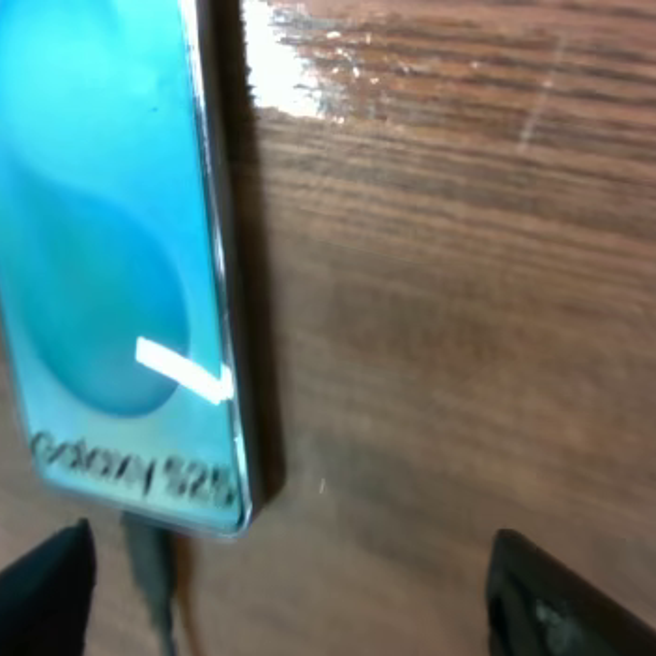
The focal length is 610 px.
Must the end effector translate rightward to align with the phone located at column 79, row 75? Reply YES or NO.
=> NO
Tool tip moves 3.8 cm along its heading. Still short of the phone located at column 79, row 75 afterwards? Reply YES or NO.
=> YES
you need to point at the phone located at column 79, row 75 - up or down in your camera picture? Use a full sentence.
=> As shown by the wrist cam, the gripper reaches the phone located at column 79, row 75 in aim by moving up.
